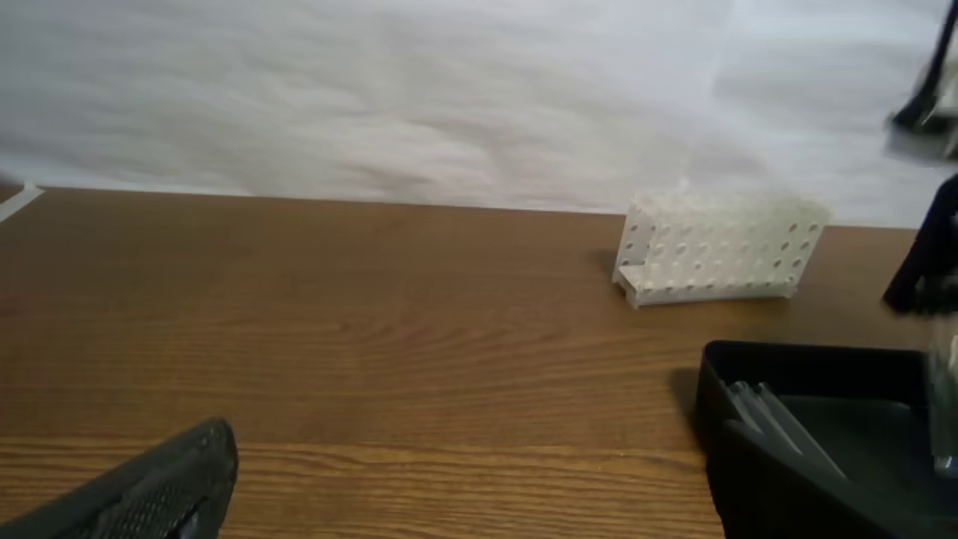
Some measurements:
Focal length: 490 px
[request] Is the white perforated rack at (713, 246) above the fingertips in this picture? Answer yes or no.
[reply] yes
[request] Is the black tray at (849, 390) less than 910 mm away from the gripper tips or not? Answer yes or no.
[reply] yes
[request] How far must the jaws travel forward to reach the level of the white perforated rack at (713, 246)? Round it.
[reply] 0.34 m
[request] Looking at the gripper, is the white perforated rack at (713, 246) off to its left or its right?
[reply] right
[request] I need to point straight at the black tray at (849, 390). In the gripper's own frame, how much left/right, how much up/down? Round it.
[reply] right by 0.27 m / down by 0.16 m
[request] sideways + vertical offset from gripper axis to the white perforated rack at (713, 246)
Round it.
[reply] right by 0.21 m / down by 0.10 m
